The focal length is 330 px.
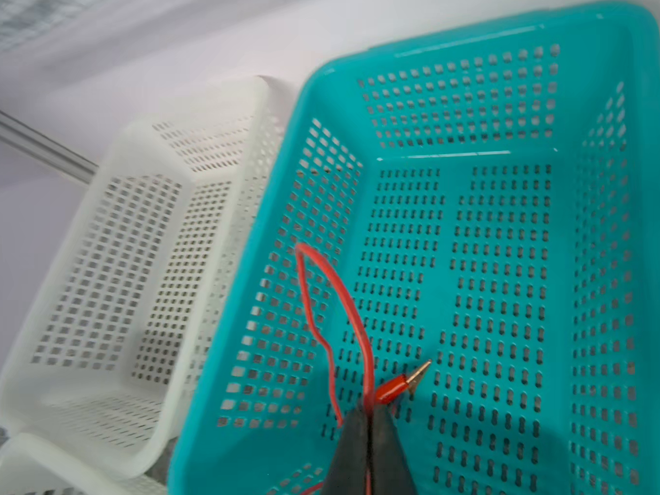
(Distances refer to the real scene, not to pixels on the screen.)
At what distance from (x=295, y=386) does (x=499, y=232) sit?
217mm

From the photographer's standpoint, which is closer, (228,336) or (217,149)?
(228,336)

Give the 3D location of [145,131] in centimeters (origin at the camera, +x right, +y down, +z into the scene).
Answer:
(-24.5, -14.8, 47.3)

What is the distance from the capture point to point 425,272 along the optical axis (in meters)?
0.293

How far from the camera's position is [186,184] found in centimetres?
52.2

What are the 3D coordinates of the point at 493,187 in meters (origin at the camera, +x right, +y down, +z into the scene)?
(0.155, -0.053, 0.291)

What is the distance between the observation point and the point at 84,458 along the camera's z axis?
0.270 meters

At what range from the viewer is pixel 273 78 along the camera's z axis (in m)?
0.354

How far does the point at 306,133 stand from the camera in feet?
0.990

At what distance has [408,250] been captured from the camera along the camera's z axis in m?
0.309

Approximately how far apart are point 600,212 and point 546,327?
0.287 ft

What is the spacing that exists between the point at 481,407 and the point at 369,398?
7.46 inches

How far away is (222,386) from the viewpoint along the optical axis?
24.4cm

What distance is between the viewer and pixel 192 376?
258 mm

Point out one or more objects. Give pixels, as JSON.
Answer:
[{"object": "red cable", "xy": [341, 288]}]

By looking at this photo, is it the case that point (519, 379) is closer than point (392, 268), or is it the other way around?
point (519, 379)

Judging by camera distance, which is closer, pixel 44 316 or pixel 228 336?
pixel 228 336

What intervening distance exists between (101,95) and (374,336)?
46.0 centimetres
